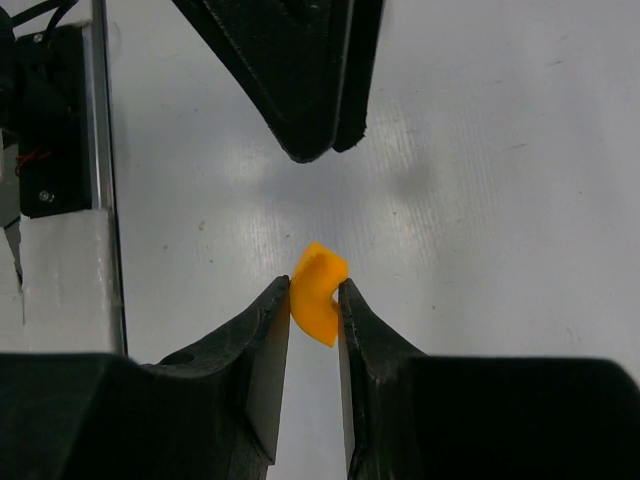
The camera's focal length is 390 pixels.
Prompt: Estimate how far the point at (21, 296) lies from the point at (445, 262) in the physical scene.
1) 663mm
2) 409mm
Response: 2) 409mm

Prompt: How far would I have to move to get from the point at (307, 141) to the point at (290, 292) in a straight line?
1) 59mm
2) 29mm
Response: 1) 59mm

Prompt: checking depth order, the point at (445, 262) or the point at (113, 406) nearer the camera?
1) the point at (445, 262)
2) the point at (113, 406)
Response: 2) the point at (113, 406)

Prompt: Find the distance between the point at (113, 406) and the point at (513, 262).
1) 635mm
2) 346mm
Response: 2) 346mm

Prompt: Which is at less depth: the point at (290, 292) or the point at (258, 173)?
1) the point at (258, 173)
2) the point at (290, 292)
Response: 2) the point at (290, 292)

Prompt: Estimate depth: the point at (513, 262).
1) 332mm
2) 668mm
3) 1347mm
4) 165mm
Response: 1) 332mm

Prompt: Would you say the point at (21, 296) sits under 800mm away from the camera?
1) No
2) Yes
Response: 2) Yes

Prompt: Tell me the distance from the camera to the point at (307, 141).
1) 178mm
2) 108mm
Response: 2) 108mm

